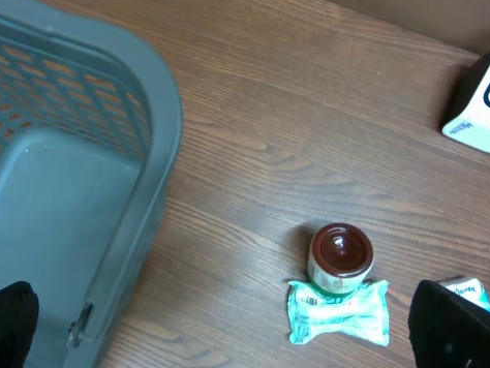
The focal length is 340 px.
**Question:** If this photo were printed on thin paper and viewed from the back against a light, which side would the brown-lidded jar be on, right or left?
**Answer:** left

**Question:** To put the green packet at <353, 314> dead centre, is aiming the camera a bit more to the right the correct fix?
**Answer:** yes

